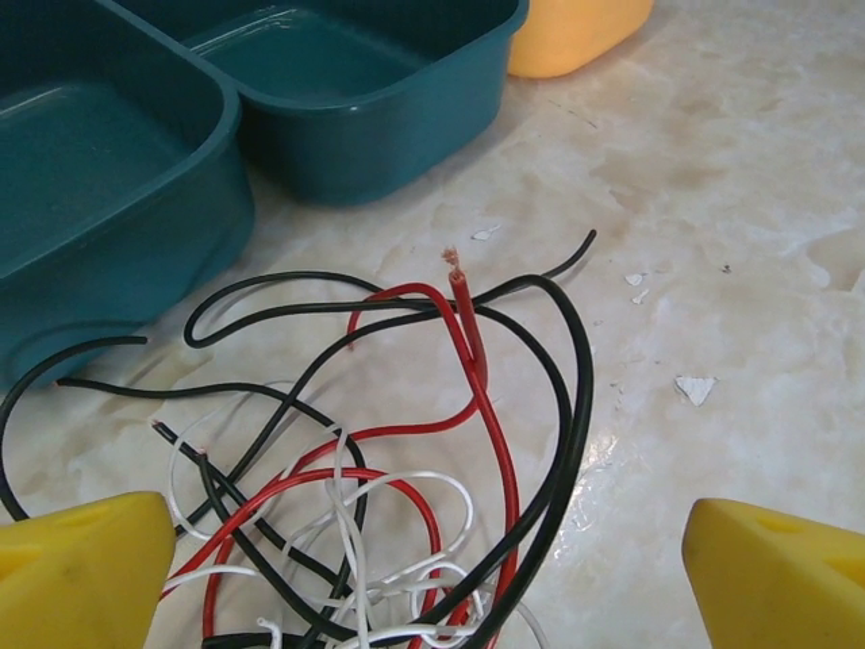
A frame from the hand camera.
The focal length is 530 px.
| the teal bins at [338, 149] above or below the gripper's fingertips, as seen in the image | above |
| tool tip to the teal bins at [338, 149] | 18.0 centimetres |
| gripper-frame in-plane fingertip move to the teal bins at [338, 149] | 3.9 centimetres left / 4.1 centimetres up |
